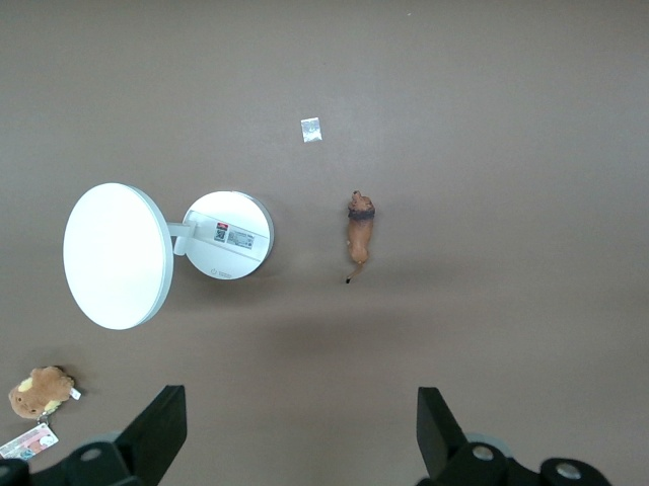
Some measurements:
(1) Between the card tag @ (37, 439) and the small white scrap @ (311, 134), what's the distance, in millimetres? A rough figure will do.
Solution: 607 mm.
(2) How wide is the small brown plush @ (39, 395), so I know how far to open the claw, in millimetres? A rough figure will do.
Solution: 57 mm.
